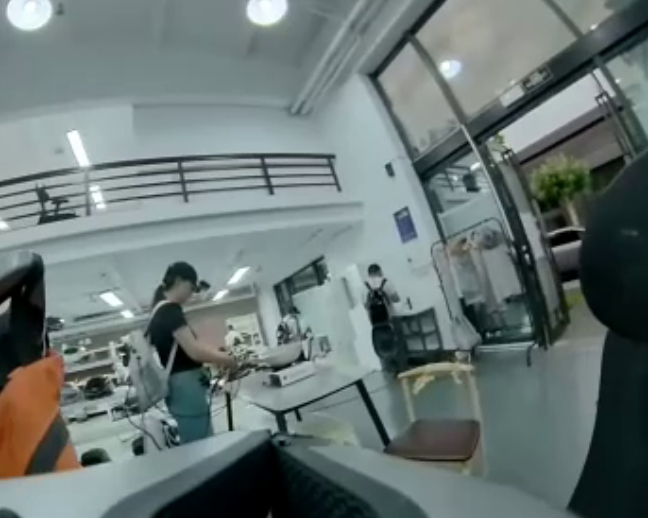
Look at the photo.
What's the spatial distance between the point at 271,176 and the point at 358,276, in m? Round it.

Roughly 2.0 m in a straight line.

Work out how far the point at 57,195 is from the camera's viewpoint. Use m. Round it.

Close to 2.8 m.

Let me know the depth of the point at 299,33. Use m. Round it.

It's roughly 4.2 m from the lens.

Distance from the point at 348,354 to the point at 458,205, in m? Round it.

Somewhere around 2.8 m.

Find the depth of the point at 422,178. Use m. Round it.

The depth is 3.9 m.

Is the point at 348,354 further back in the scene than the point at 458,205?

yes

